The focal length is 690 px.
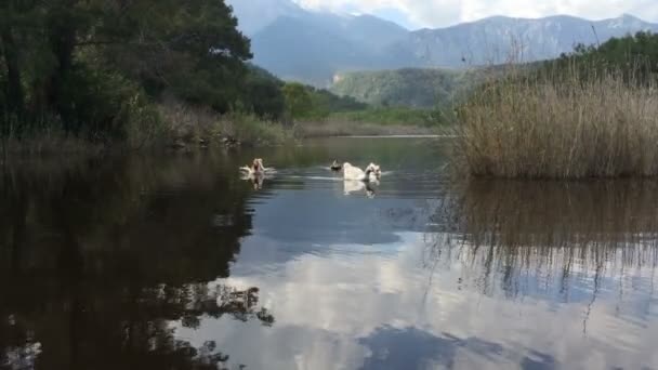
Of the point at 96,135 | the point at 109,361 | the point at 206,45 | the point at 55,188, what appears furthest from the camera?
the point at 206,45

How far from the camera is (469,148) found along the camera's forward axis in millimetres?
10047

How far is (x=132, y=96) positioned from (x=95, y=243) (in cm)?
1601

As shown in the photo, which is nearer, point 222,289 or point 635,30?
point 222,289

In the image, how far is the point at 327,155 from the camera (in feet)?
65.1

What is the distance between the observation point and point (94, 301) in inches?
142

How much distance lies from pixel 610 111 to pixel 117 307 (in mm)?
7873

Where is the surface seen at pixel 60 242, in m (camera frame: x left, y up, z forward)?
(2.04, -0.44, 5.20)

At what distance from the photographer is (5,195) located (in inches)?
331

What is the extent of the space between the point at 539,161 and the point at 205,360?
7.64 meters

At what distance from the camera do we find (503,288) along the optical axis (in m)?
3.93

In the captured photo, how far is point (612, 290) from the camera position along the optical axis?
154 inches

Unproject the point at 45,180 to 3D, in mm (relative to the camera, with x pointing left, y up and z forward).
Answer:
(4236, 73, 10266)

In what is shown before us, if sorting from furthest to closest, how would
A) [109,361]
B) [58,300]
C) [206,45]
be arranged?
[206,45] → [58,300] → [109,361]

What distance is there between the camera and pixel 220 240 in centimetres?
534

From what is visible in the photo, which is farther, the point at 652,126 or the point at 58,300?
the point at 652,126

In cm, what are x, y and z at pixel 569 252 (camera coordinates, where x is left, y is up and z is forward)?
(-172, -48, 489)

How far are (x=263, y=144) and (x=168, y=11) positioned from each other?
907 centimetres

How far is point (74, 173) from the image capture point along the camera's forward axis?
11.6 meters

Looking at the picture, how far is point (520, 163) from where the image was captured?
959cm

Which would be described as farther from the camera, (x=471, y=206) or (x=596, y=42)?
(x=596, y=42)

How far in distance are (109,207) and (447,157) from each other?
5.91 m

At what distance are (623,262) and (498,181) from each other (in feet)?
16.4
